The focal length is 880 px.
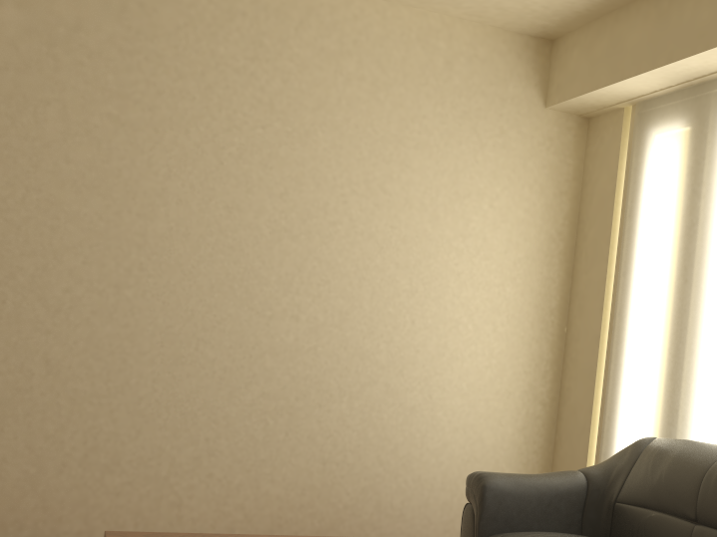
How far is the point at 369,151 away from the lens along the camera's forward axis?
190 inches

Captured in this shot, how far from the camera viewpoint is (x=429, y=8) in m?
4.92

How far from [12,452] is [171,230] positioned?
1316 millimetres

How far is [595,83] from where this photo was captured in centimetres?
472

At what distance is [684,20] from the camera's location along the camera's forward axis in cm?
408

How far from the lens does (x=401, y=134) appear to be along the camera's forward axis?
490 centimetres

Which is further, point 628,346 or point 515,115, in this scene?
point 515,115

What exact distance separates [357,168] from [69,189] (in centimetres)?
149

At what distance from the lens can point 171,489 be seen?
4462mm

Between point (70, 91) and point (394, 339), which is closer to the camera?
point (70, 91)

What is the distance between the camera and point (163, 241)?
4.47 m

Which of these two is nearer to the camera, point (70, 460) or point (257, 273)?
point (70, 460)

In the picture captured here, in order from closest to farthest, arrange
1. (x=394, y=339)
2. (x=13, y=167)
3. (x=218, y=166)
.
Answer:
(x=13, y=167) → (x=218, y=166) → (x=394, y=339)

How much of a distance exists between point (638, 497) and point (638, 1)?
243 centimetres

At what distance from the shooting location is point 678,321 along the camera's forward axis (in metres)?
4.27

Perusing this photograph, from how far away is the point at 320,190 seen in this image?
474cm

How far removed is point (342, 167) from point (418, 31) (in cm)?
89

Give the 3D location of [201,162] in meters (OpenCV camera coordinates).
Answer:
(-0.80, -0.54, 4.54)

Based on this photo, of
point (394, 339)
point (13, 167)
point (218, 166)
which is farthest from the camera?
point (394, 339)

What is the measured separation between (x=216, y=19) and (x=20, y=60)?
38.7 inches

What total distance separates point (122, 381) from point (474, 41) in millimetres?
2685

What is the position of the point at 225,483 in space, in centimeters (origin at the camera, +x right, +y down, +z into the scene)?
(-69, 112, 455)

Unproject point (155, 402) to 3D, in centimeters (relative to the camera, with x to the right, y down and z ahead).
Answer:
(-102, 68, 444)
